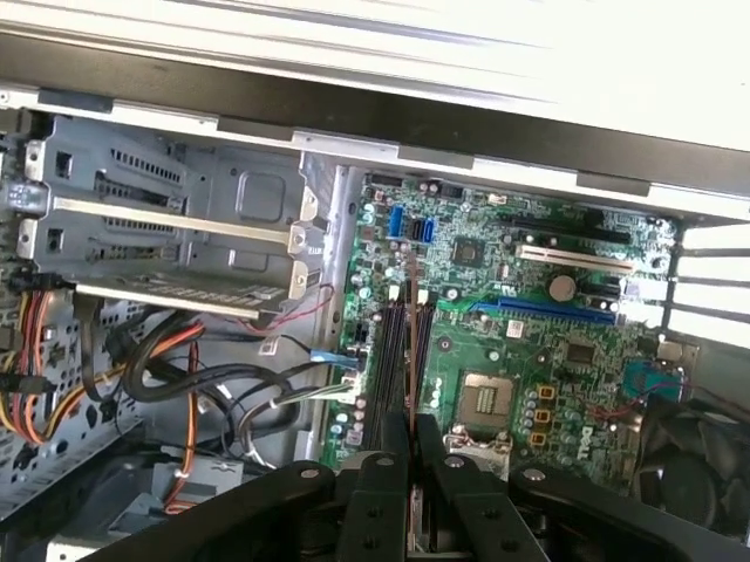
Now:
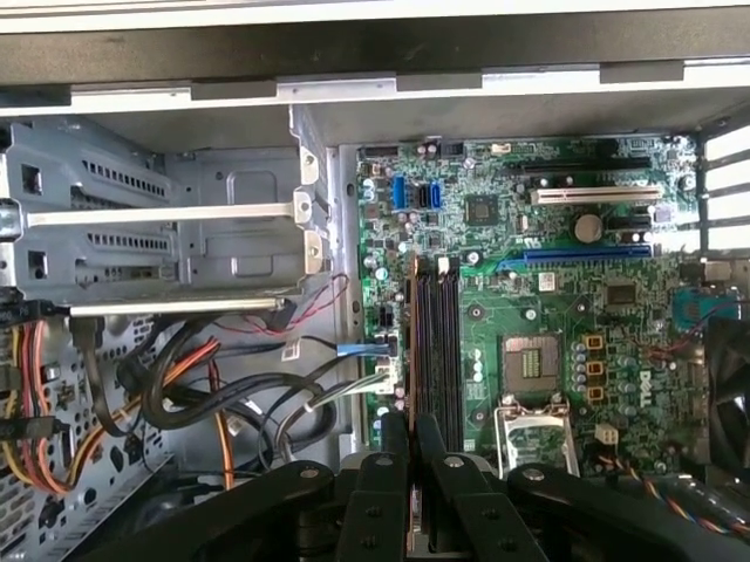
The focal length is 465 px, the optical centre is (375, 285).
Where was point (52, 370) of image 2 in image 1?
[49, 331]
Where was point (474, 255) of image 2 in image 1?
[453, 292]
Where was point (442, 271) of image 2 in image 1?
[420, 301]
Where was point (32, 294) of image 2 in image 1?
[45, 267]
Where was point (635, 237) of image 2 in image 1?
[603, 305]
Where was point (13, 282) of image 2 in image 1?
[31, 255]
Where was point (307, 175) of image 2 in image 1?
[306, 212]
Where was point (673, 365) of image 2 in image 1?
[613, 427]
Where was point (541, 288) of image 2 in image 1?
[509, 334]
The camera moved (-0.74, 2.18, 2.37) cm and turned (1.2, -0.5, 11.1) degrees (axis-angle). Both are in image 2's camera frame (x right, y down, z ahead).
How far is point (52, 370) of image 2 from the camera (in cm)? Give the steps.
Same point in image 1: (49, 331)
Lens distortion: small
Without the rotation = (49, 331) rotated by (-1.2, 0.5, -11.1) degrees = (70, 402)
Disparity in y = 402 - 370 = 32 px
Pixels from centre = 402 - 285 = 117 px
Depth = (focal length * move down - pixels from centre * move ahead) / disparity = (465 * 2.18 - 117 * 2.37) / 32 = (1013.7 - 277.29) / 32 = 736.41 / 32 = 23.0 cm
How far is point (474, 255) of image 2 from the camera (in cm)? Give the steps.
Same point in image 1: (453, 292)
Lens distortion: small
Without the rotation = (453, 292) rotated by (-1.2, 0.5, -11.1) degrees = (458, 286)
Disparity in y = 286 - 255 = 31 px
Pixels from centre = 286 - 285 = 1 px
Depth = (focal length * move down - pixels from centre * move ahead) / disparity = (465 * 2.18 - 1 * 2.37) / 31 = (1013.7 - 2.37) / 31 = 1011.33 / 31 = 32.6 cm
